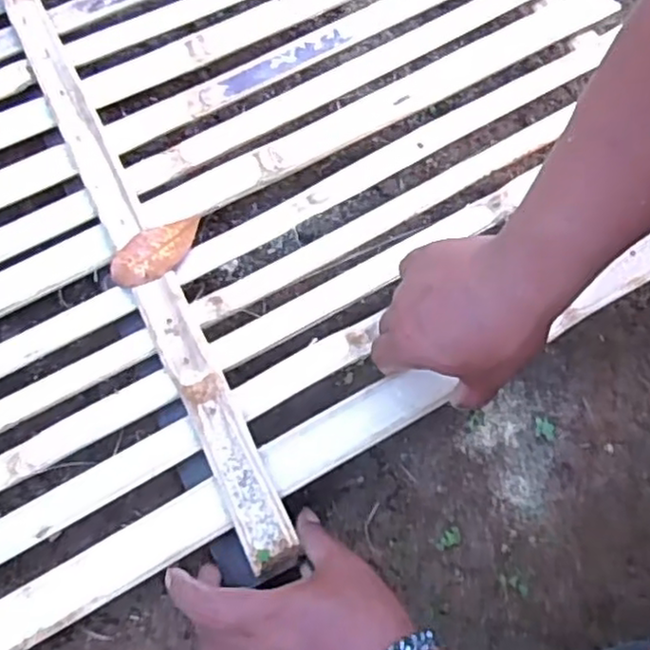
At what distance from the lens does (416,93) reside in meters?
0.570

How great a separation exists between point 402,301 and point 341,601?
183mm

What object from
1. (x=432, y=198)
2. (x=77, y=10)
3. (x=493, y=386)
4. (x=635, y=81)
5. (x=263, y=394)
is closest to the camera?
(x=635, y=81)

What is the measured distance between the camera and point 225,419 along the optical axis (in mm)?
475

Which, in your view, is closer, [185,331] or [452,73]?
[185,331]

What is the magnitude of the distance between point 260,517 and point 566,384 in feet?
0.872

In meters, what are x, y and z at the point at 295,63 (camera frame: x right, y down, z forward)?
(-0.026, -0.228, 0.595)

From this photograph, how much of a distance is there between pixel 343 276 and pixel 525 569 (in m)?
0.251

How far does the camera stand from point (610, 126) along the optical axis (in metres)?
0.314

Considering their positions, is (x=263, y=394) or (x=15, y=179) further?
(x=15, y=179)

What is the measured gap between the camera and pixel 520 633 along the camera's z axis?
0.493 meters

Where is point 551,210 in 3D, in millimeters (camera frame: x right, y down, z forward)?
(117, -59, 352)

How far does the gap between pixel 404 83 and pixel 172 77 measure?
0.663 feet

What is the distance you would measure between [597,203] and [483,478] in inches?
10.48

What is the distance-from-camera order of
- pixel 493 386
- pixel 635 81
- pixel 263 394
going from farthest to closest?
1. pixel 263 394
2. pixel 493 386
3. pixel 635 81

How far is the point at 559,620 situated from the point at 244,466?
25.0cm

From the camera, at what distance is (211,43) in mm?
602

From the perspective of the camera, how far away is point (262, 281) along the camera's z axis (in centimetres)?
52.1

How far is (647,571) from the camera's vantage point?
0.509 m

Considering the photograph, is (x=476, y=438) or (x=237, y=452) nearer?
(x=237, y=452)

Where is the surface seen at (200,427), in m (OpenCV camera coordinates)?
(-0.084, 0.069, 0.476)

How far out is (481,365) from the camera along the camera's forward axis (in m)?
0.414

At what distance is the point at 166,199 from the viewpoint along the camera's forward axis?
0.545 metres
